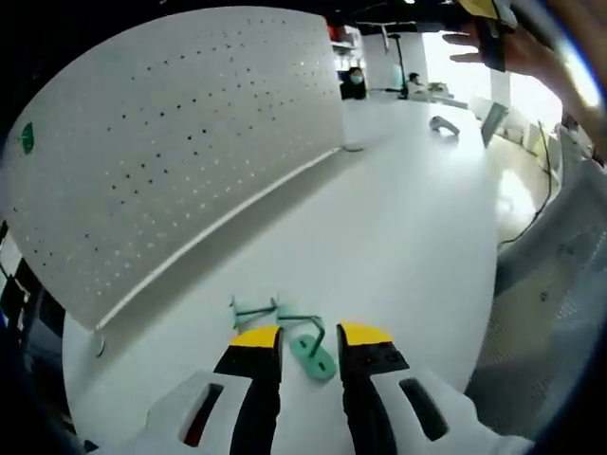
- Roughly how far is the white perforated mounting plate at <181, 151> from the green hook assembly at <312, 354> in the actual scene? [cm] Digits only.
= 28.9
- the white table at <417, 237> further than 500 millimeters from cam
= no
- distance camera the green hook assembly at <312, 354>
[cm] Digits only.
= 13.9
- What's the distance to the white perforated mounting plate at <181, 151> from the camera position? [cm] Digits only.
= 22.6
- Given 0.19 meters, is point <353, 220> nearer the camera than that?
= no
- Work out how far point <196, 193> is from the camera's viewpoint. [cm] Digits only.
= 26.8
